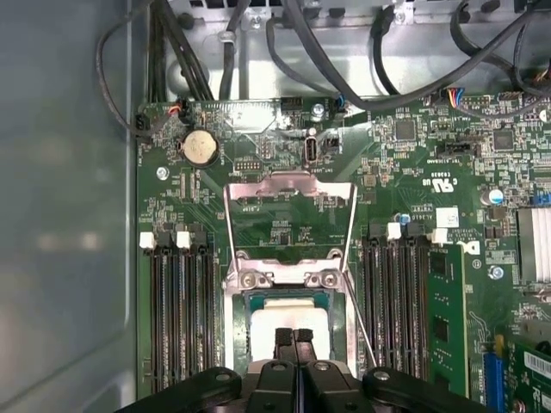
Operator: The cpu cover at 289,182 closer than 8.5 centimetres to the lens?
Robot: No
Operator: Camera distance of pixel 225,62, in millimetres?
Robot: Roughly 224 millimetres
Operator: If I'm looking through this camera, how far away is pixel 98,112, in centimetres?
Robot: Roughly 17.0 centimetres
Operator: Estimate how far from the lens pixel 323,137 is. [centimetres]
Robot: Roughly 20.5 centimetres
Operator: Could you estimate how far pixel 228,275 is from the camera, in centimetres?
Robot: Roughly 19.9 centimetres
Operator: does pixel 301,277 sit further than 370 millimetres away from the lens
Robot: No
